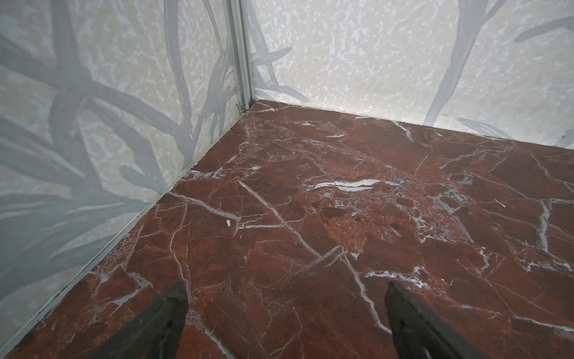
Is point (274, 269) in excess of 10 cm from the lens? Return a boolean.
true
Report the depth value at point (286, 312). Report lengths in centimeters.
16.7 cm
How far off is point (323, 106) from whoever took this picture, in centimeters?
44.6 cm
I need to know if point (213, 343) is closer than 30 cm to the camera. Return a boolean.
true
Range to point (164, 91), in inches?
11.8 in
